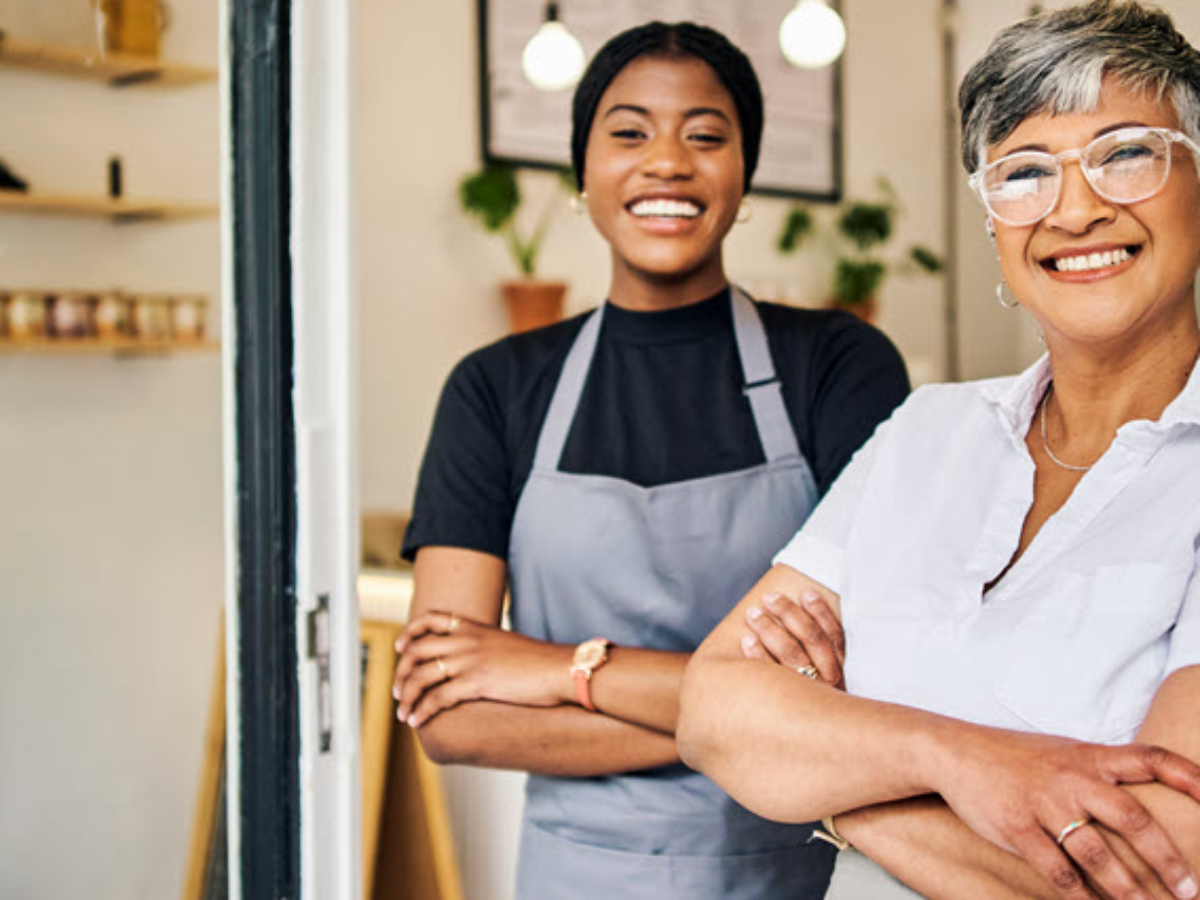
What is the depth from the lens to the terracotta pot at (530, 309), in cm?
385.0
